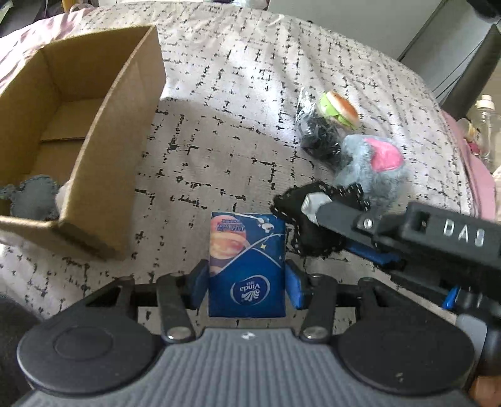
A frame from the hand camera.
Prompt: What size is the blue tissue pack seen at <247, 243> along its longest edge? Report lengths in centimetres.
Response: roughly 6.1 cm

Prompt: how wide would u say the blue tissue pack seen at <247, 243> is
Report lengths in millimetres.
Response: roughly 43 mm

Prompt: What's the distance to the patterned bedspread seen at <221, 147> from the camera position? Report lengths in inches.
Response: roughly 8.8 in

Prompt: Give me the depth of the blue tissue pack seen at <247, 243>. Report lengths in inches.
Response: roughly 5.2 in

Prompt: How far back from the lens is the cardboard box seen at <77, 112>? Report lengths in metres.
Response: roughly 0.204 m

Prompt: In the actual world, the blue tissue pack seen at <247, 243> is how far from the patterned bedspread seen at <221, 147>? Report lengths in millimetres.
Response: roughly 125 mm

